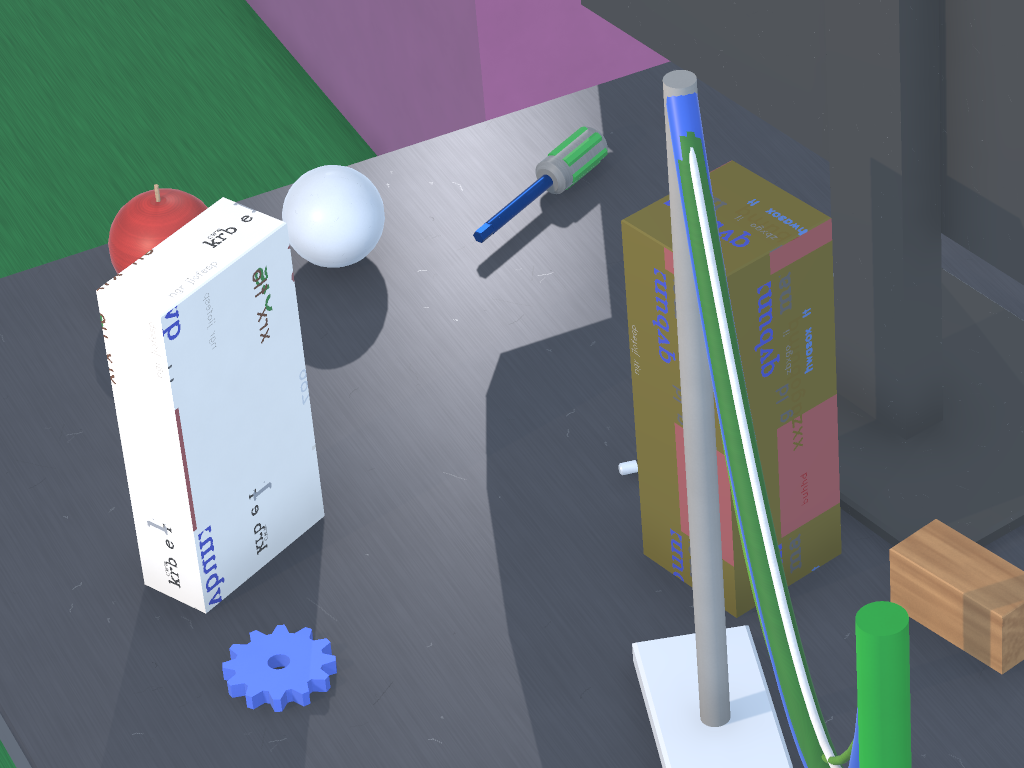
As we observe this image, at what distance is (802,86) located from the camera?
2.062 m

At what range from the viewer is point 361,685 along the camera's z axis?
1965 mm

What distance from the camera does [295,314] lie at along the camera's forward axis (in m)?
1.991

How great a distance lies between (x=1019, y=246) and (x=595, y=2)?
0.338 m

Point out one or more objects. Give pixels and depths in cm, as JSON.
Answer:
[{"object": "ball", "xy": [333, 216], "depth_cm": 220.8}, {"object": "screwdriver", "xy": [553, 175], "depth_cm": 227.4}]

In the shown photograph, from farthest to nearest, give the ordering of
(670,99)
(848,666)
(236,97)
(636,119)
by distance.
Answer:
(236,97) → (636,119) → (848,666) → (670,99)

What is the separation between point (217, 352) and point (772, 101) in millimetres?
337

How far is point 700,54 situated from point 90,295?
373 mm

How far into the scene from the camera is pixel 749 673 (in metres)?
1.929

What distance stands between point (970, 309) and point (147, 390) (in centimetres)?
47.2

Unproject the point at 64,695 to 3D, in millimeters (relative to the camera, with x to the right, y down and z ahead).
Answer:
(-218, 152, 1975)

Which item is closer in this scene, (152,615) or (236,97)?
(152,615)

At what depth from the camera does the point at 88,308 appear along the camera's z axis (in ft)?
7.324

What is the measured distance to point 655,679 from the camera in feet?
6.333

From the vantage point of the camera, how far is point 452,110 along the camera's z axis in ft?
11.668

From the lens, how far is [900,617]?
1381mm

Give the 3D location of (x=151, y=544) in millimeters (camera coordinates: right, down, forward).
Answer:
(-179, 80, 2014)

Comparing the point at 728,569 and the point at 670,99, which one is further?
the point at 728,569
